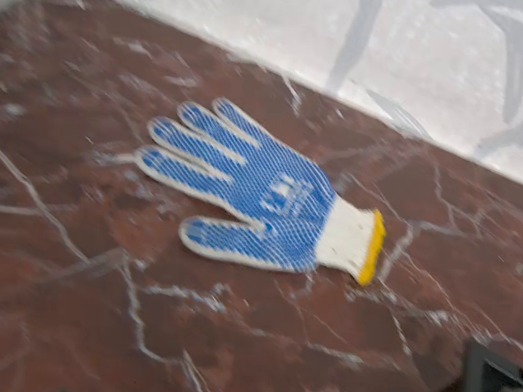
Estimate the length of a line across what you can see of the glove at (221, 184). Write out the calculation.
Real size ≈ 19.2 cm
Opposite edges: (149, 132), (337, 268)
Apparent size = √((337 − 149)² + (268 − 132)²) = 232 px
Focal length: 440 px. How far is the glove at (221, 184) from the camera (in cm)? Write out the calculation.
Depth = focal length × real size / apparent size = 440 × 19.2 / 232 = 36.4 cm
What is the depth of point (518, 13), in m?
0.453
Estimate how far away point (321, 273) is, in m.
0.347
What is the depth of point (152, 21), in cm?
48.8
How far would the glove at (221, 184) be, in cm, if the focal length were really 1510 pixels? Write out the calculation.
Depth = focal length × real size / apparent size = 1510 × 19.2 / 232 = 125.0 cm
